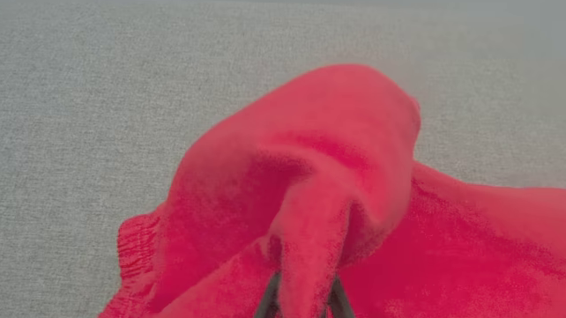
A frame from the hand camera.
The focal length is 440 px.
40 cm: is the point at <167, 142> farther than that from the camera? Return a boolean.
False
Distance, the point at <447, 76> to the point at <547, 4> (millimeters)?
398 mm
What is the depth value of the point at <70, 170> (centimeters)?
25.4 cm
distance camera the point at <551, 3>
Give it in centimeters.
59.2 cm
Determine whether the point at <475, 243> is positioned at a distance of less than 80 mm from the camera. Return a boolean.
False
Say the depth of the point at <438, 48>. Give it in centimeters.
33.9 cm
